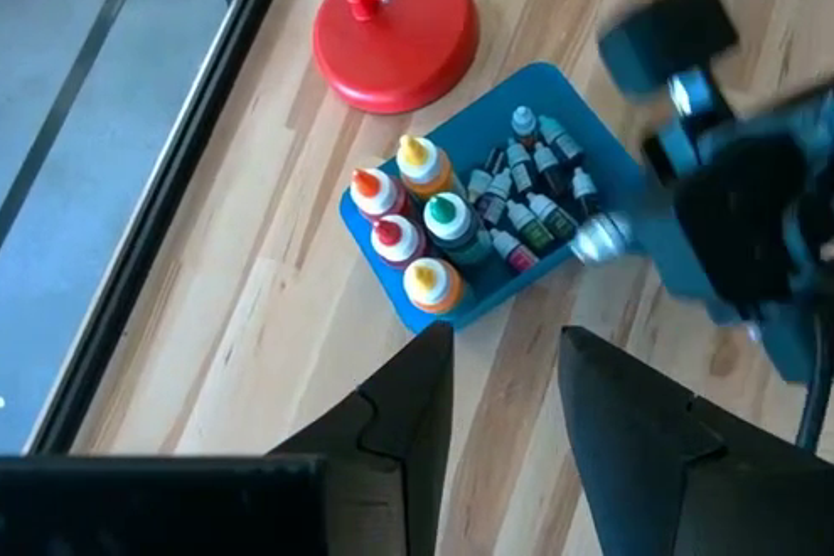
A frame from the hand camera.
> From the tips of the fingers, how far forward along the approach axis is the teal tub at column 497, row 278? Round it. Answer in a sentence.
Moving straight along its axis, the tool tip reaches the level of the teal tub at column 497, row 278 after 29 centimetres.
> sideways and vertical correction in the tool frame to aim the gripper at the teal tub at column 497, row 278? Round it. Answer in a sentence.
To line the gripper up with the teal tub at column 497, row 278 in its own frame, it should move 1 centimetre to the right and 10 centimetres down.
